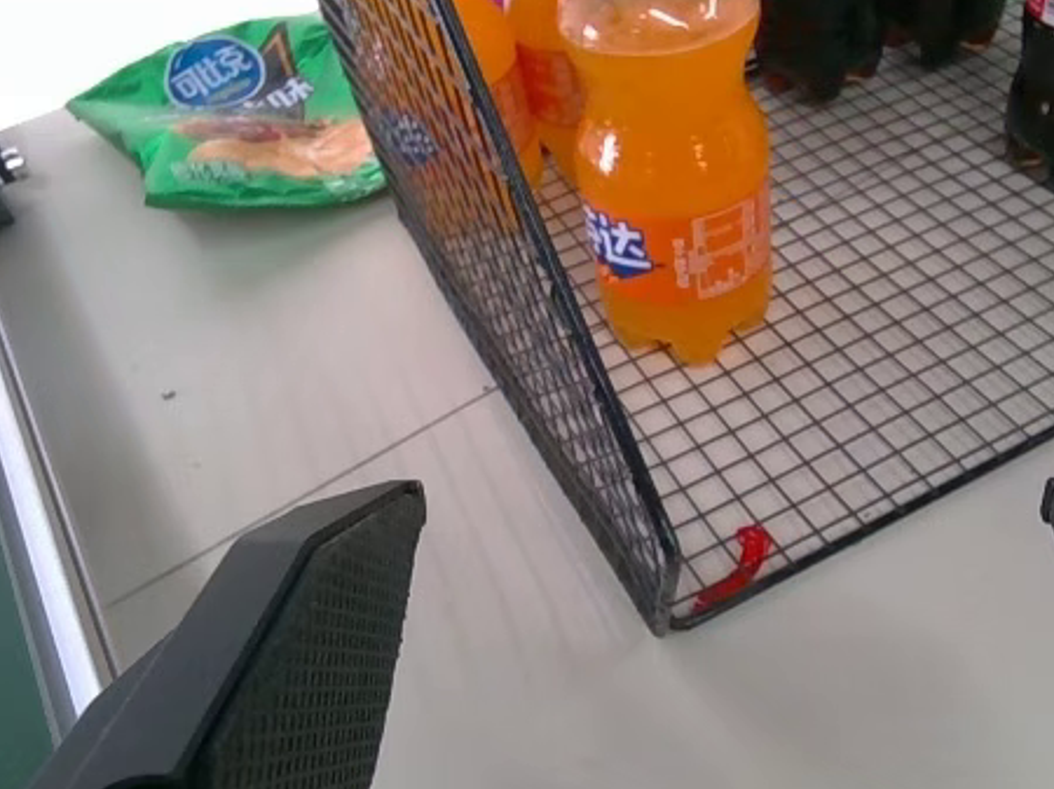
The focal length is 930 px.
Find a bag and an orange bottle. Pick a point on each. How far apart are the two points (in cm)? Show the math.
Bag: pixel (233, 120), depth ≈ 44.4 cm
Orange bottle: pixel (659, 15), depth ≈ 24.5 cm
Offset across the image ≈ 20.8 cm
Depth offset = 44.4 - 24.5 = 19.9 cm
Total distance = sqrt(offset across the image^2 + depth offset^2) = sqrt(20.8^2 + 19.9^2) = 28.8 cm
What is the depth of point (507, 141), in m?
0.17
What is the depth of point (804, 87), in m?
0.42
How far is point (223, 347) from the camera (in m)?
0.37
